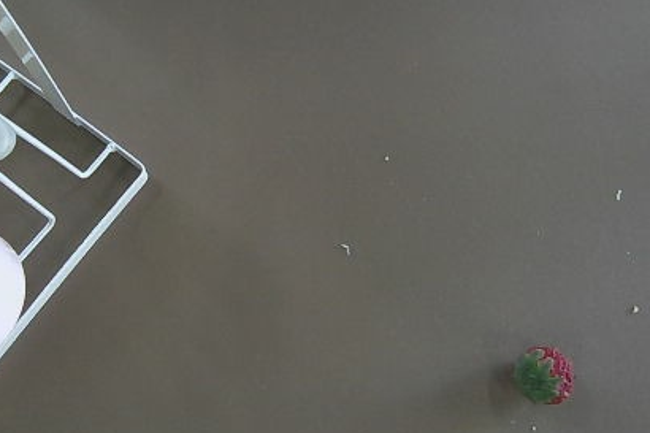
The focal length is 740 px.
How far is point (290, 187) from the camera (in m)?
0.453
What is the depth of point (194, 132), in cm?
46.0
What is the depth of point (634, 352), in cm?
43.8
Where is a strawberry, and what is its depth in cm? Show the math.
Pixel: (542, 371)
Edge pixels: (542, 346), (542, 402)
Span in pixels = 402 - 346 = 56 px
Physical span ≈ 3.0 cm
Depth = focal length · physical span / span in pixels = 740 · 3.0 / 56 = 39.6 cm
